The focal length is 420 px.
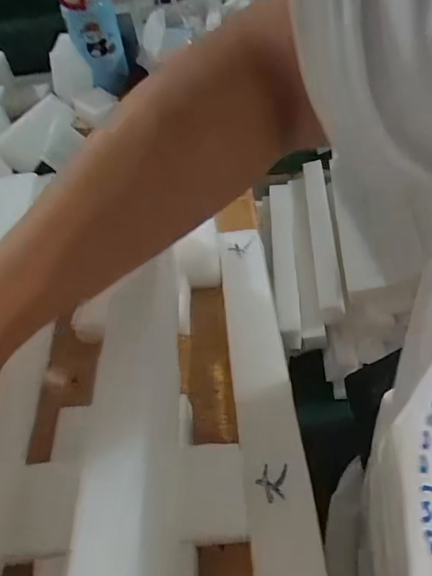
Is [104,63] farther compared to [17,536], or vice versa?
[104,63]

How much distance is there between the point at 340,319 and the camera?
0.923 meters

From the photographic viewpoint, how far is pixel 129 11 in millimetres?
716

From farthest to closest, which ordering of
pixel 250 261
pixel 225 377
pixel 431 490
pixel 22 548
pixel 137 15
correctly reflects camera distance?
1. pixel 137 15
2. pixel 250 261
3. pixel 225 377
4. pixel 22 548
5. pixel 431 490

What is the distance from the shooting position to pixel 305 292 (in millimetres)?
878

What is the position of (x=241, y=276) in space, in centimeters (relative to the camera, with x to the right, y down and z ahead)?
(2.4, -1.1, 39.8)

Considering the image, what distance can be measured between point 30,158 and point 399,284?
0.715 m

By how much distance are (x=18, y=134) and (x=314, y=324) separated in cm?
67.2

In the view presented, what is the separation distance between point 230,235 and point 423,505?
0.306 metres

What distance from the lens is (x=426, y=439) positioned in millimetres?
155

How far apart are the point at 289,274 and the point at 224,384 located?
1.722ft

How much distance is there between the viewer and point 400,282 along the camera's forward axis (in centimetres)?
85.0

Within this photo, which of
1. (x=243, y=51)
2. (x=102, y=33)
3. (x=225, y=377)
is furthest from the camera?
(x=102, y=33)

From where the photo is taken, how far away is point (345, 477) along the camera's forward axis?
360mm

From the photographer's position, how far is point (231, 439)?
32.8cm

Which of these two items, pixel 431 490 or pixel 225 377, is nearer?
pixel 431 490

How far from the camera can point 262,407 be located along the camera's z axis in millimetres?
317

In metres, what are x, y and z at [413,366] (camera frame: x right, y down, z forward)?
(0.110, 0.043, 0.231)

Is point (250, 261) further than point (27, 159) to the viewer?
No

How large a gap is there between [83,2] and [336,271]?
2.062 ft

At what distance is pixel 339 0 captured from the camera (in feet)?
0.583

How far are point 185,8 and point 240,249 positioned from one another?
0.581 metres

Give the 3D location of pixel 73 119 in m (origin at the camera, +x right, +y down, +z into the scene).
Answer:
(-0.226, -0.268, 0.666)
